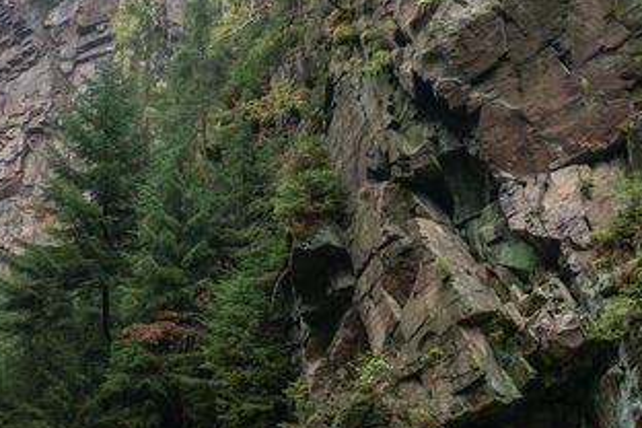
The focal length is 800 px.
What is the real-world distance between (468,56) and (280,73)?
1194cm

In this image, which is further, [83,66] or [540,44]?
[83,66]

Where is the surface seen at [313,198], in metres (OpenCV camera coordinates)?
(-0.22, -0.37, 19.91)

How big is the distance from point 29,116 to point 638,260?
44073 millimetres

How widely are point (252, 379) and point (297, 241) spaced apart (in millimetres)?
3690

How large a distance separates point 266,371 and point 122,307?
545 centimetres

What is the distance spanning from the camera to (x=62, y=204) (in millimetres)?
26009

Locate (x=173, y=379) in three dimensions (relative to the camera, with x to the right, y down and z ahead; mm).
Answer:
(-3980, 4489, 21288)

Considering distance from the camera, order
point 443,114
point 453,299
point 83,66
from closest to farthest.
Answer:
point 453,299, point 443,114, point 83,66

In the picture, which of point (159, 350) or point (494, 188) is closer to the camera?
point (494, 188)

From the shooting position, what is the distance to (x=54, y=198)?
26.3 metres

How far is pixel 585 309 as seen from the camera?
45.3 ft

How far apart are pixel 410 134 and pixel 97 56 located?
39.0 m

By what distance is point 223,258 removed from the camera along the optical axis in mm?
24457

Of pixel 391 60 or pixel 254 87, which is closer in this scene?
pixel 391 60

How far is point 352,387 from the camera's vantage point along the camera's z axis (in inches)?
641

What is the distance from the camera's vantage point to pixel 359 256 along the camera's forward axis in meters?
18.4

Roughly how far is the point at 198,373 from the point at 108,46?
36.0 metres

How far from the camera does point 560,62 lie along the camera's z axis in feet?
55.0

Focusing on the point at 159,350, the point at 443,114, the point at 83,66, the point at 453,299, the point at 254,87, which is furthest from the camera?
the point at 83,66

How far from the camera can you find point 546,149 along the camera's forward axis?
53.1ft

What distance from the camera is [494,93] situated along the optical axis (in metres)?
17.0

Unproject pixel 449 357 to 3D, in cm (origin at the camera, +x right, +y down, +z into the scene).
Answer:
(224, 255, 1465)
